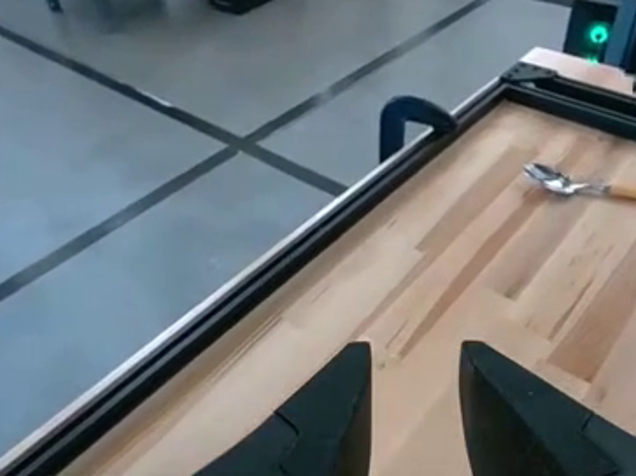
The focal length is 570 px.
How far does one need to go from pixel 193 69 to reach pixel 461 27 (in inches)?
59.70

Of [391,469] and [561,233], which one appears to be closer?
[391,469]

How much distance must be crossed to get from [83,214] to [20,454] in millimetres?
1878

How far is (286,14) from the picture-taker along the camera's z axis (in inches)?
139.82

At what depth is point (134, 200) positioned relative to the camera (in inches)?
87.00

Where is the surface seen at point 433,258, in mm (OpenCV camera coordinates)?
(116, 20, 557)

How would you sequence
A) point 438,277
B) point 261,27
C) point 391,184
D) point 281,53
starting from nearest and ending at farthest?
point 438,277, point 391,184, point 281,53, point 261,27

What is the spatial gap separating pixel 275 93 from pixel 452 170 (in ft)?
7.32

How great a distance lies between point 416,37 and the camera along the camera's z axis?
3193mm

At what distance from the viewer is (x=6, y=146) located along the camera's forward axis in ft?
8.50

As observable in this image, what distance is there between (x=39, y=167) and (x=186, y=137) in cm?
59.6

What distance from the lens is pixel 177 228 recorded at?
205.6 centimetres

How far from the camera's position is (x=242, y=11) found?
143.51 inches

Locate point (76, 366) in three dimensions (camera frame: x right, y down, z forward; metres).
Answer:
(-0.668, 0.360, 1.620)

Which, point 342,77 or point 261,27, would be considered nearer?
point 342,77

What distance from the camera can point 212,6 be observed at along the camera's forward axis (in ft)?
12.28

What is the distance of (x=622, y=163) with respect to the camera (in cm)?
65.4

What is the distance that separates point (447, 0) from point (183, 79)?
1.75 m

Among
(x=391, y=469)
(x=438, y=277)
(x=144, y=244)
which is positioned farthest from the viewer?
(x=144, y=244)

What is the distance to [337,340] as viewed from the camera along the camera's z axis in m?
0.49

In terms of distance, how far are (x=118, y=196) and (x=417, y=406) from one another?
199.7cm

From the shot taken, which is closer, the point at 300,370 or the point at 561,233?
the point at 300,370

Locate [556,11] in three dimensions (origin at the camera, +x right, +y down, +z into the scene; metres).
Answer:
(1.435, -1.364, 3.359)
